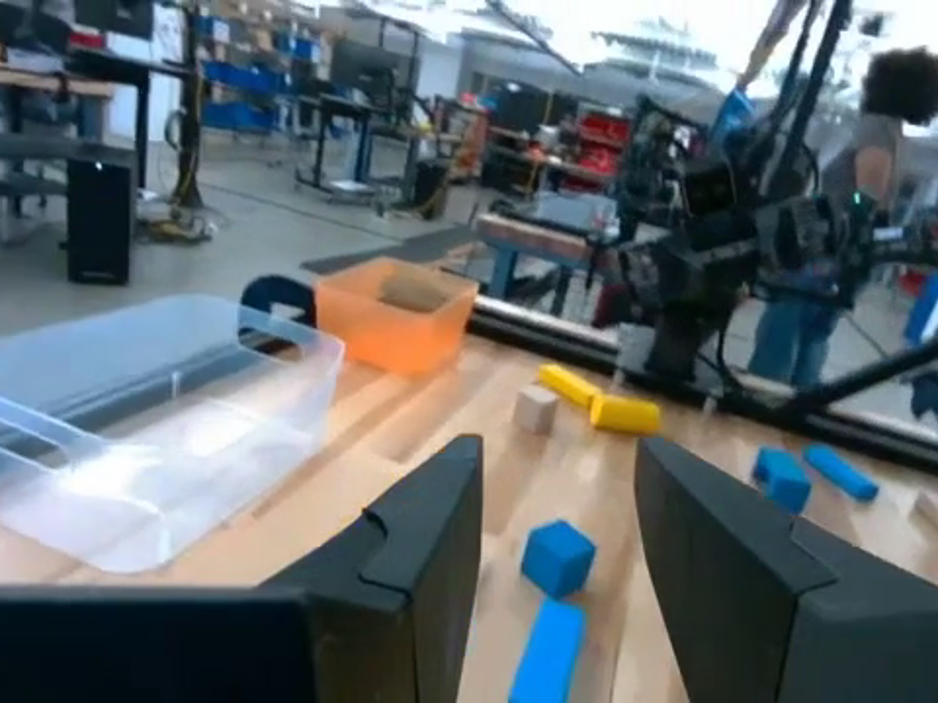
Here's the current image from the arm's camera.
Operator: If we only count the gripper's forward direction, how far is the blue block near <550, 661> from the fingertips (cm)?
Robot: About 13.9 centimetres.
Operator: on the wrist cam picture how far up or down is the blue block near <550, 661> from where the fingers aim
(Unit: cm)
Robot: I'd say 18.6 centimetres down.
